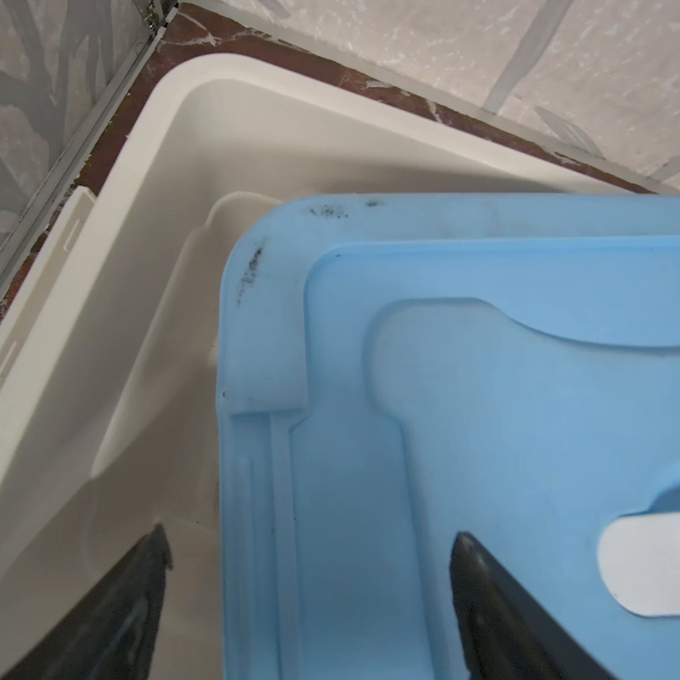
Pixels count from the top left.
(1) How far to the side of the end effector does the tub at (143,236) lie? Round it.
Solution: Left by 7cm
(2) Work out how far the tub at (143,236) is from the camera's viewpoint. Round it.
Solution: ~16cm
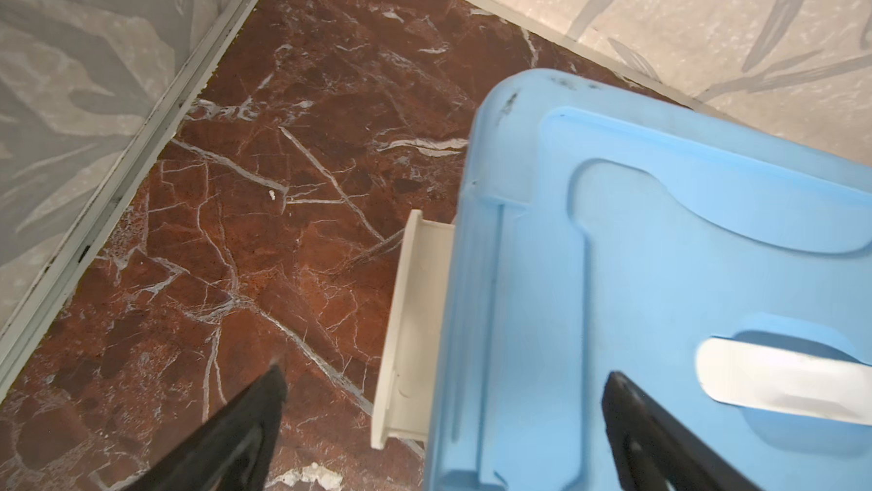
(3) How far to the side of the end effector does the oval white handle at (794,389) lie? Round it.
Solution: Right by 16cm
(4) Work out how far the oval white handle at (794,389) is from the camera's viewpoint. Round it.
Solution: ~15cm
